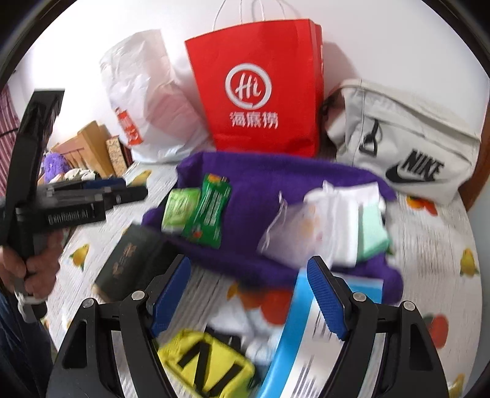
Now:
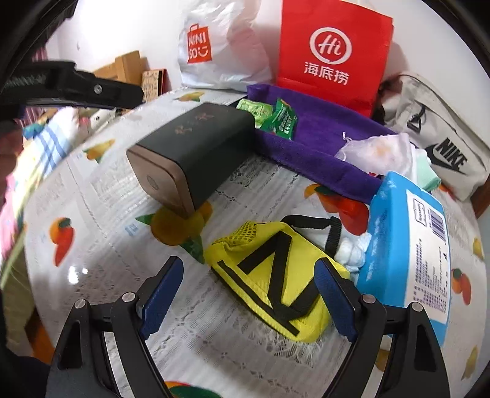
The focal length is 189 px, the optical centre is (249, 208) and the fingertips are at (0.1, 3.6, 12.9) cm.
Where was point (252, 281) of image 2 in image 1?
[185, 374]
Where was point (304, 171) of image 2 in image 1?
[226, 271]
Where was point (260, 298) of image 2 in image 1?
[191, 385]
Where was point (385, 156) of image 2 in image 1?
[313, 233]
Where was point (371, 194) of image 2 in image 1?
[293, 284]
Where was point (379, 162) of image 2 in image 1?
[306, 243]
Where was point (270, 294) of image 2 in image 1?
[195, 383]
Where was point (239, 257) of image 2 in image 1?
[175, 360]
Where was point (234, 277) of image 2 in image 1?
[175, 371]
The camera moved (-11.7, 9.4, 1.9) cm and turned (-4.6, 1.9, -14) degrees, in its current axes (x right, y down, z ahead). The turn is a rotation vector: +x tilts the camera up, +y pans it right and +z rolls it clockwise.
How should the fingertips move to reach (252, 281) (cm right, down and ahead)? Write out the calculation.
Same point in image 1: (185, 374)
Lens distortion: too large to triangulate
Depth ≈ 12.6 cm
Right of the camera ≈ 0.3 cm
Down from the camera ≈ 5.2 cm
From the fingertips = (right, down, depth) - fingertips = (0.3, 5.2, 12.6) - (0.1, 3.6, 12.9) = (0.2, 1.6, -0.3) cm
Would the fingertips close on that exact spot? maybe
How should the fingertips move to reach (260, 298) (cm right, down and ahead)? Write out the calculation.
Same point in image 1: (191, 385)
Lens distortion: too large to triangulate
Depth ≈ 11.8 cm
Right of the camera ≈ 0.8 cm
Down from the camera ≈ 6.1 cm
From the fingertips = (right, down, depth) - fingertips = (0.8, 6.1, 11.8) - (0.1, 3.6, 12.9) = (0.7, 2.5, -1.1) cm
Would the fingertips close on that exact spot? no
